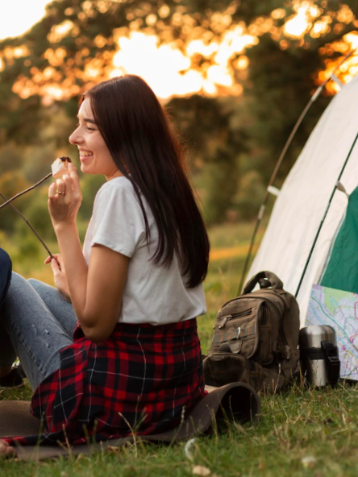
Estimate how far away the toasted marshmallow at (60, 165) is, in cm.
235.2
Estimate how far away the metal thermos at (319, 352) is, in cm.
296.5
